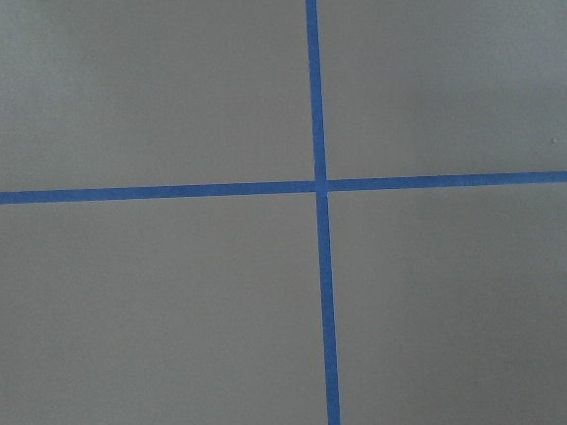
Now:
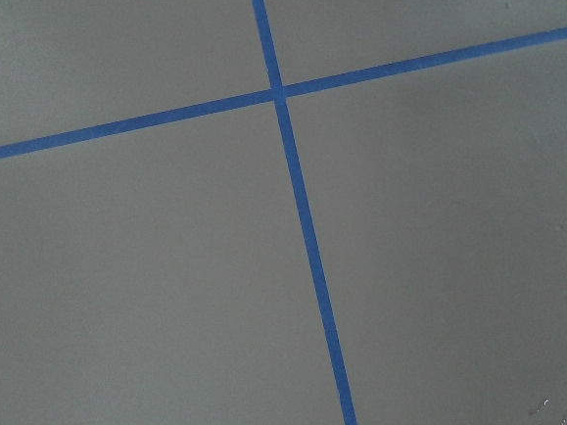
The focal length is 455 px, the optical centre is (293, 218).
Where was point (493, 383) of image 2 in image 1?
out of view
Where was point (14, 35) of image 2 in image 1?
[80, 89]
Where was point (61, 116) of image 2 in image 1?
[108, 171]
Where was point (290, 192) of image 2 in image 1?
[316, 284]
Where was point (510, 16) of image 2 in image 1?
[554, 150]
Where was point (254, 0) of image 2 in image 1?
[312, 96]
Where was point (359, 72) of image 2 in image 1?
[402, 179]
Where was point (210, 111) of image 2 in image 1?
[251, 191]
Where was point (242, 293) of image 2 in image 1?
[250, 378]
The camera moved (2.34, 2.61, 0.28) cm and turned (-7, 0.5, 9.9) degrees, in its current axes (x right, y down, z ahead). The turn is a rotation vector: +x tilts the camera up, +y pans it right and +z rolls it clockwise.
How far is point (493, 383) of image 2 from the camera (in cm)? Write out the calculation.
Match in image 1: out of view, so can't triangulate
Estimated depth ≈ 38.4 cm
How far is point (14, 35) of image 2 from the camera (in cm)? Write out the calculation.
Match in image 1: (80, 89)
Lens distortion: small
With the camera's turn undone = (80, 89) rotated by (7, -0.5, -9.9) degrees = (42, 67)
Disparity in y = 67 - 35 = 32 px
Pixels from centre = 67 - 218 = -151 px
Depth = (focal length × move down - pixels from centre × move ahead) / disparity = (455 × 2.61 - (-151) × 0.28) / 32 = (1187.55 - (-42.28)) / 32 = 1229.83 / 32 = 38.4 cm
